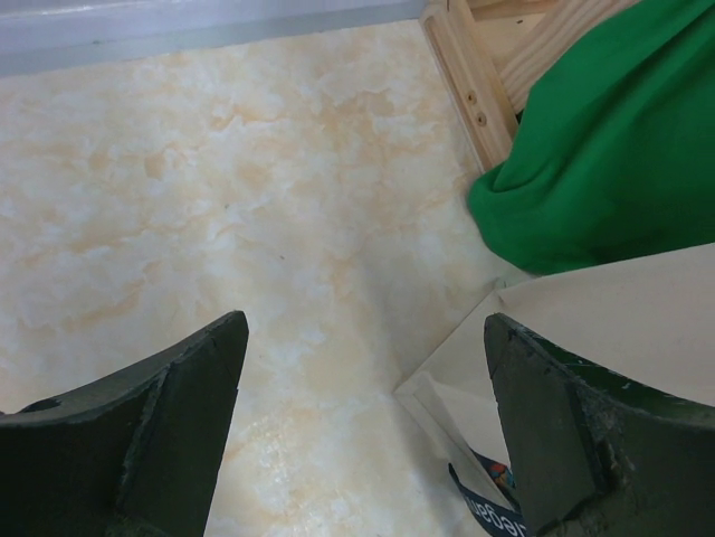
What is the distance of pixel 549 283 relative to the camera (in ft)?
1.070

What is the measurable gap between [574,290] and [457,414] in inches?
4.69

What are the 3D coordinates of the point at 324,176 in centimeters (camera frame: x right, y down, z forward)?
(-3.3, -7.9, 37.1)

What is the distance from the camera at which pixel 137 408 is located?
0.080 metres

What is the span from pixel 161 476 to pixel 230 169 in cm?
29.4

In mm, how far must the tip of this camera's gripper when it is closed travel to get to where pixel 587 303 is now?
209

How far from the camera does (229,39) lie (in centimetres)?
37.2

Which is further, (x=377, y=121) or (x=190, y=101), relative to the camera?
(x=377, y=121)

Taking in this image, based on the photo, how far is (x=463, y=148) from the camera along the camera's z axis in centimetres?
42.0

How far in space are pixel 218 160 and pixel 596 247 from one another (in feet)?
1.123

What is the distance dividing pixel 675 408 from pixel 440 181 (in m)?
0.350

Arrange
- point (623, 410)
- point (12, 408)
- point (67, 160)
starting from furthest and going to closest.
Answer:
point (67, 160)
point (12, 408)
point (623, 410)

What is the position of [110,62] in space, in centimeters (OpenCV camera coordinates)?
(-19.7, -16.1, 33.6)

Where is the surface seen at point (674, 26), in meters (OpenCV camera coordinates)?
(0.181, -0.141, 0.251)

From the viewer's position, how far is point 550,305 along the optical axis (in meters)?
0.330

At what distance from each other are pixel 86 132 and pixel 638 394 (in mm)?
373

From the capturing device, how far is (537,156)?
13.61 inches

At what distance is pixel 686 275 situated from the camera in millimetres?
228

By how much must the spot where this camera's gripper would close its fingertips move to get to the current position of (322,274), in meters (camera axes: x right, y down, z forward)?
(-0.034, -0.015, 0.205)

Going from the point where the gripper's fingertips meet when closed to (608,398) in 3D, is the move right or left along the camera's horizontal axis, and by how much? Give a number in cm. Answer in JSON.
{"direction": "right", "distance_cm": 4.3}

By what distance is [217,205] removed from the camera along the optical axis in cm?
33.9

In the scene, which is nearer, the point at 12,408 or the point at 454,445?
the point at 12,408

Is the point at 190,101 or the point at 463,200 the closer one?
the point at 190,101

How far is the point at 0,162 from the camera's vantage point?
30.0 cm

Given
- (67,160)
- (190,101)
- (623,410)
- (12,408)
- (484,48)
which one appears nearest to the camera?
(623,410)

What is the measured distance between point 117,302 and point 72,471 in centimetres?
27.7

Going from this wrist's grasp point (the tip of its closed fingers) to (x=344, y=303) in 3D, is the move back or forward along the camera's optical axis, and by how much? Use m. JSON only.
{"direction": "forward", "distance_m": 0.206}
